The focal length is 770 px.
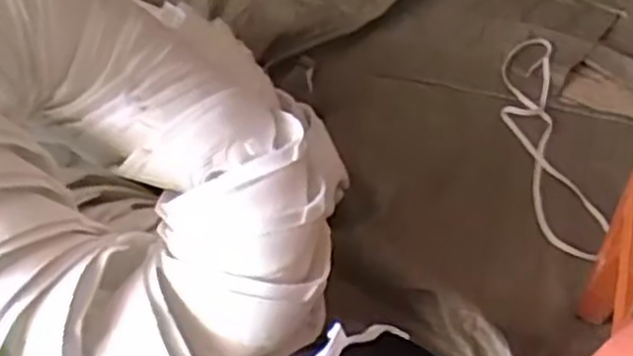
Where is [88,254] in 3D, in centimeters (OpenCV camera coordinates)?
(-22.2, 7.4, 79.6)

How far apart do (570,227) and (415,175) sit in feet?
0.738

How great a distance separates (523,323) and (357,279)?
0.697ft

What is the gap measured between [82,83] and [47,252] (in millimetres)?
201

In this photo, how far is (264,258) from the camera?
0.764 metres

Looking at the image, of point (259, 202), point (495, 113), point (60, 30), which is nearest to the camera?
point (259, 202)

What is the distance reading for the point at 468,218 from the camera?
1034 millimetres

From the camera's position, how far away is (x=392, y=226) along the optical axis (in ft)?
3.279

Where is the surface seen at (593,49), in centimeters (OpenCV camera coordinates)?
(48.0, -22.0, 127.6)

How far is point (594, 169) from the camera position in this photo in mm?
1113

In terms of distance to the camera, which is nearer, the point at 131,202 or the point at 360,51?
the point at 131,202

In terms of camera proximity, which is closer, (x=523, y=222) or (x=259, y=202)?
(x=259, y=202)

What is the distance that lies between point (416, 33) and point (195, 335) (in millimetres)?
734

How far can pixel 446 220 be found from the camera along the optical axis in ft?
3.366

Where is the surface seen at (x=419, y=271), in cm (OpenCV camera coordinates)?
(13.0, 11.6, 96.5)

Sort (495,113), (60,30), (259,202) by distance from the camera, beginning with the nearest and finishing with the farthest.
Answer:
1. (259,202)
2. (60,30)
3. (495,113)

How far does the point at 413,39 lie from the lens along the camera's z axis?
1.297 metres

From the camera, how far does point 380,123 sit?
116.1 centimetres

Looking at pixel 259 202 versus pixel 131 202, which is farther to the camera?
pixel 131 202

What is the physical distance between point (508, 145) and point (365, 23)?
372 mm

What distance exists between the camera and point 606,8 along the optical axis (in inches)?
55.20

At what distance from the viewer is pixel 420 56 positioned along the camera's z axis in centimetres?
126.1

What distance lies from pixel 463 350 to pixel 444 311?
0.052 m
